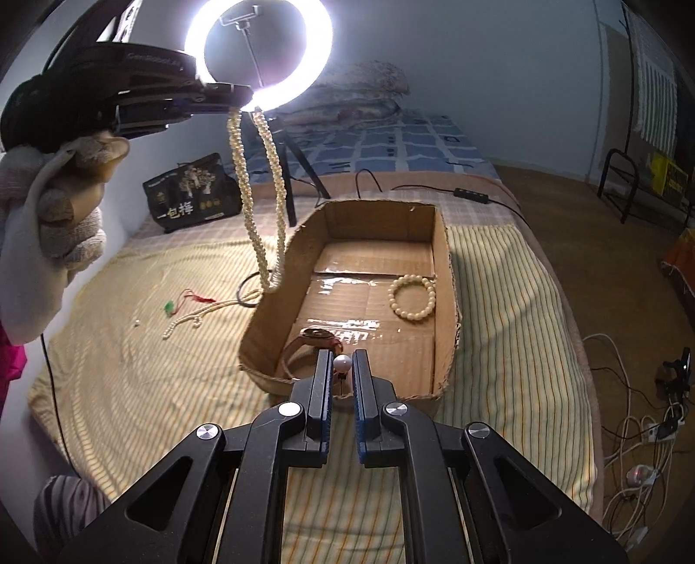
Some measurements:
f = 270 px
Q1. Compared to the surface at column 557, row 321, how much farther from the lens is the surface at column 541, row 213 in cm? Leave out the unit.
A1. 74.3

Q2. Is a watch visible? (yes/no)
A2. Yes.

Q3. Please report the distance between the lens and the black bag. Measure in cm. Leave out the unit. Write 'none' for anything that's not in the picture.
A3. 51.3

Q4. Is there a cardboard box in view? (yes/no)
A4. Yes.

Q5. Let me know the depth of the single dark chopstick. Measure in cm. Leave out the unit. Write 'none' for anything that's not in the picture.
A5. none

